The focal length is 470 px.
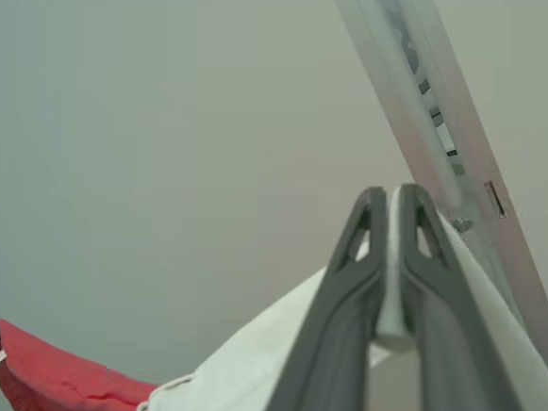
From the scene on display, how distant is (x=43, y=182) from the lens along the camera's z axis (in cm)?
66.5

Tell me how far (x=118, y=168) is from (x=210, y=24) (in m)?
0.22

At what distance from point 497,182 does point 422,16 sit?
0.555ft

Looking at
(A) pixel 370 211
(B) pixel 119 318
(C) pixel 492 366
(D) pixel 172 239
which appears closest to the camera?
(C) pixel 492 366

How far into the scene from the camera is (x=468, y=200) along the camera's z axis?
425 mm

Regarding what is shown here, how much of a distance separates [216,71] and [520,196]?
0.33 metres

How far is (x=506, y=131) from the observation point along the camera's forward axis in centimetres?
38.5

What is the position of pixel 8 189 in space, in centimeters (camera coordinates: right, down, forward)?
(-34.6, -2.5, 69.9)

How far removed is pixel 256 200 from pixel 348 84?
0.559 feet

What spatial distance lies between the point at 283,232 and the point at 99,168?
0.805ft

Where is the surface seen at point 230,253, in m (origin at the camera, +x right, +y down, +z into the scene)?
(-0.048, 0.055, 0.573)

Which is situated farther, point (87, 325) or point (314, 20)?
point (87, 325)

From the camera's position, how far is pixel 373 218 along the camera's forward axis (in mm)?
92

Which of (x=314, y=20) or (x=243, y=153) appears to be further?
(x=243, y=153)

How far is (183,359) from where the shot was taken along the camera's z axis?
0.68m

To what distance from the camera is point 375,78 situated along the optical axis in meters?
0.42

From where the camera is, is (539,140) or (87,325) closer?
(539,140)

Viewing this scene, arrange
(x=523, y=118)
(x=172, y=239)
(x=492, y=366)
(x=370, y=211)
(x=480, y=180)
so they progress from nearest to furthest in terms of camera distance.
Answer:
1. (x=492, y=366)
2. (x=370, y=211)
3. (x=523, y=118)
4. (x=480, y=180)
5. (x=172, y=239)

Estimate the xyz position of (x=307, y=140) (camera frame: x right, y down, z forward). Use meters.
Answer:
(0.034, -0.066, 0.475)

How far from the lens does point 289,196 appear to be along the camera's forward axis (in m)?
0.51

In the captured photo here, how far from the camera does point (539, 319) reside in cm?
43.3

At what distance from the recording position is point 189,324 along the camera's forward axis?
2.125 ft

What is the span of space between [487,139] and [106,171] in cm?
44.6
